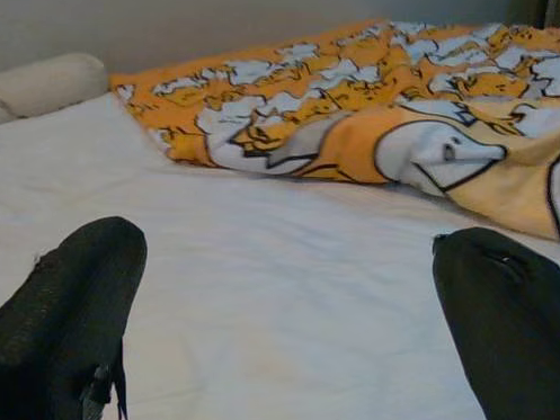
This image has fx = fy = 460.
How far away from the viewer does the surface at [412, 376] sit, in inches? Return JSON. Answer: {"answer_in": 12.8}
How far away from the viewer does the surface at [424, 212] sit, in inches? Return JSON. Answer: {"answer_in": 19.4}
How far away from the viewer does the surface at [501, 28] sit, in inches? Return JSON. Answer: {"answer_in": 42.9}
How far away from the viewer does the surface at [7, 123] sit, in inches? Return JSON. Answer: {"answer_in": 39.7}
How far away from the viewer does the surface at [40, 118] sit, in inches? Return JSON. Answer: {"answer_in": 39.1}
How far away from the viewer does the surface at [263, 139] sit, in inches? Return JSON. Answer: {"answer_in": 24.2}
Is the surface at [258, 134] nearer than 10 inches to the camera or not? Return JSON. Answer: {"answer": false}
